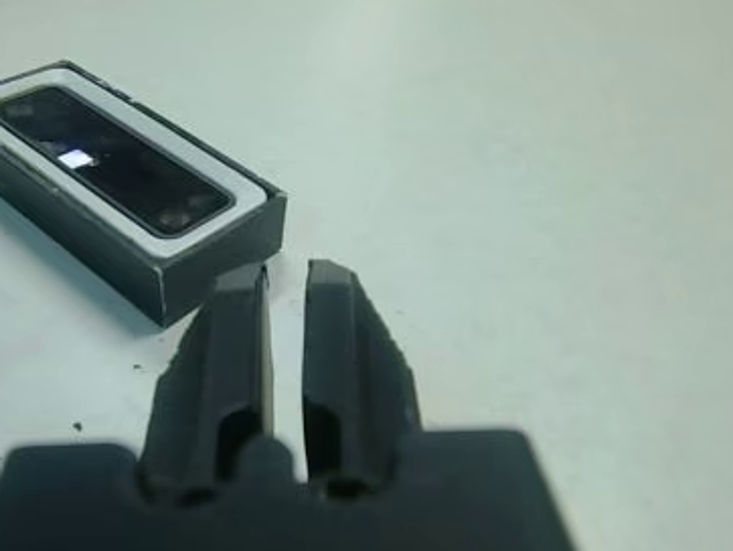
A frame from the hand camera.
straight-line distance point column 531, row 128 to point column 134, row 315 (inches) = 7.4
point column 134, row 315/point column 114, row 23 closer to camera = point column 134, row 315
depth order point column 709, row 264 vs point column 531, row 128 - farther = point column 531, row 128
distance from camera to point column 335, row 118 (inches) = 9.8
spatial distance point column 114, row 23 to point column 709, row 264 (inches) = 10.7
